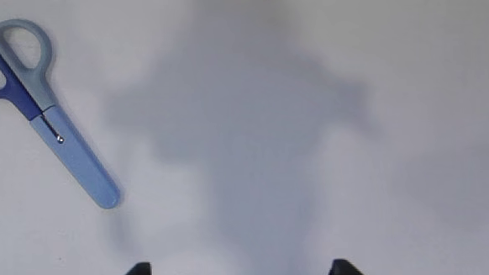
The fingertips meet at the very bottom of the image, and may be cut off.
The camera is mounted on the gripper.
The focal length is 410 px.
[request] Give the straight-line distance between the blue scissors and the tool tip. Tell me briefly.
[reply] About 19.4 centimetres straight-line.
